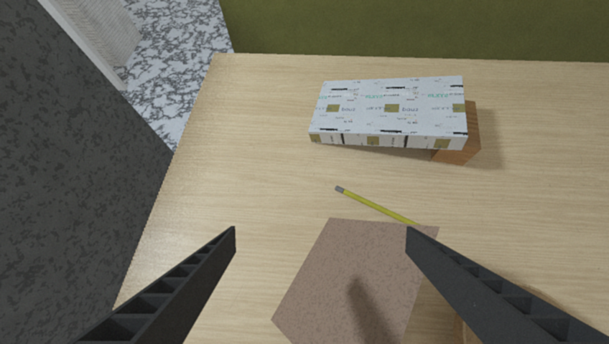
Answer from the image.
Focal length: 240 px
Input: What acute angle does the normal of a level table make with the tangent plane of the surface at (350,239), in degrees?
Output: 37°.
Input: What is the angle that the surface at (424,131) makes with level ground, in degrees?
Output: 14°.
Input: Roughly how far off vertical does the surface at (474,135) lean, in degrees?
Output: 90°.
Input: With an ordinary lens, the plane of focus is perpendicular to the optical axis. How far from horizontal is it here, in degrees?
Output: 29°.
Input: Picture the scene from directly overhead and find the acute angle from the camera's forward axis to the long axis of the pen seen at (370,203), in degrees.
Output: 59°.
